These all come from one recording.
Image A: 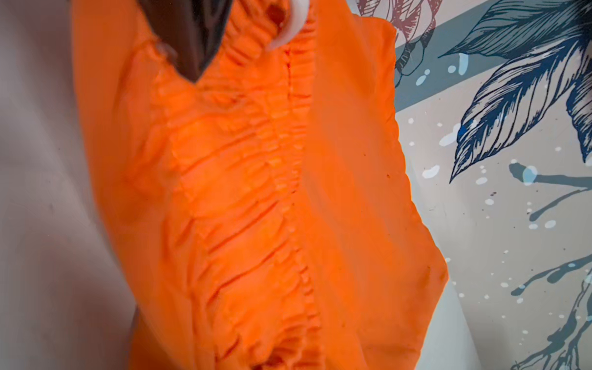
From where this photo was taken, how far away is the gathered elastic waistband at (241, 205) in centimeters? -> That's 9.2 centimeters.
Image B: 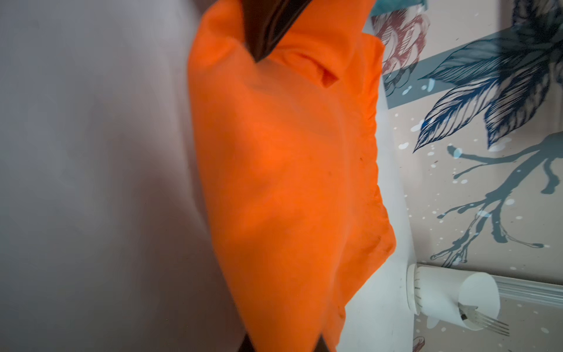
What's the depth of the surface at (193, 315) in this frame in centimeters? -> About 9.3 centimeters.
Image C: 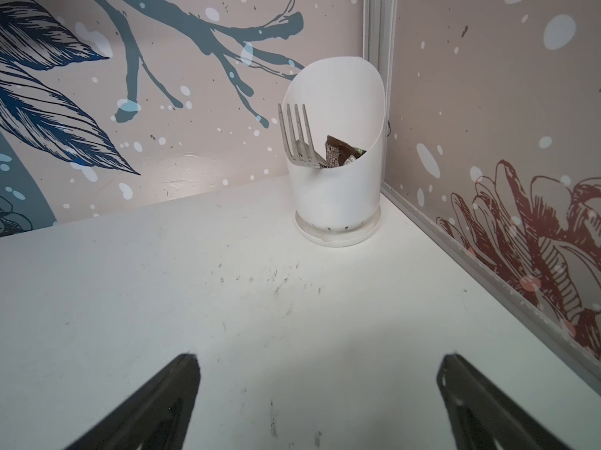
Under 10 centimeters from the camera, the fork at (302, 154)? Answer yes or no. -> No
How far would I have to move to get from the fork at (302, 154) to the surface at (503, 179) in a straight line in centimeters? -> About 24.0 centimeters.
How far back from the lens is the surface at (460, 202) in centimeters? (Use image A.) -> Roughly 64.0 centimeters from the viewpoint.
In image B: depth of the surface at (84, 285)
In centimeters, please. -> Depth: 6.5 centimeters.
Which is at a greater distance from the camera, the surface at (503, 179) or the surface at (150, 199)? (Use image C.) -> the surface at (150, 199)
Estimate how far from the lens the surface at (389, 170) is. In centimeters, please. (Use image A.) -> Maybe 36.2 centimeters.
